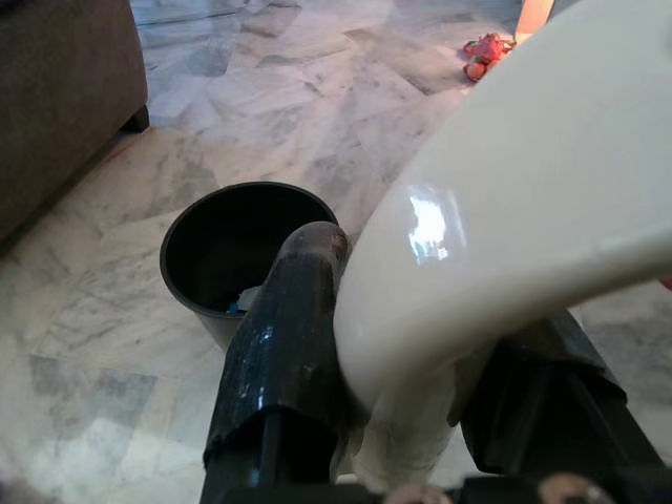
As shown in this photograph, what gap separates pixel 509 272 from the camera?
75 mm

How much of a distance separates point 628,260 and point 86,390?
94.3 centimetres

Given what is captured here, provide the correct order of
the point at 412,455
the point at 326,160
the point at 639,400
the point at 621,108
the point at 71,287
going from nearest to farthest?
the point at 621,108
the point at 412,455
the point at 639,400
the point at 71,287
the point at 326,160

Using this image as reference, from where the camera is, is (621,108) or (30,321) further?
(30,321)

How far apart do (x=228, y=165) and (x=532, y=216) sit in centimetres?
120.8

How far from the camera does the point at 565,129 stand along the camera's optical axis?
0.072m

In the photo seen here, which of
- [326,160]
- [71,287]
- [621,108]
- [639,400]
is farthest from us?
[326,160]

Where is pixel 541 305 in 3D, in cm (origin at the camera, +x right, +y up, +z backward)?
(3.7, -1.0, -7.6)

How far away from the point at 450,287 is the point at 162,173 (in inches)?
48.89

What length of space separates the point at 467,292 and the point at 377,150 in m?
1.188

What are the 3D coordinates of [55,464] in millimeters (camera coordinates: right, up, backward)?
(-476, -365, -724)

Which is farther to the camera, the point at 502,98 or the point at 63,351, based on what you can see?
the point at 63,351

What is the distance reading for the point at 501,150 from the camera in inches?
3.15

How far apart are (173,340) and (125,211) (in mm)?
426

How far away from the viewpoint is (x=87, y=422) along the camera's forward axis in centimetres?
76.8

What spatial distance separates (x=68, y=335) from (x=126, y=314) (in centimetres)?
11.8

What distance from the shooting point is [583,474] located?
94mm

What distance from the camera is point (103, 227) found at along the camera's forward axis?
1.065 metres

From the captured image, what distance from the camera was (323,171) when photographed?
117.8 cm

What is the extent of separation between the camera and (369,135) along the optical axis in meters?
1.273

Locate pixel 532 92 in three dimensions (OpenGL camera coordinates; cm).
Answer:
(3.6, 2.8, -7.7)

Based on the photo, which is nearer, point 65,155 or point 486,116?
point 486,116

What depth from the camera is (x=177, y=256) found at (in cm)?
69.5
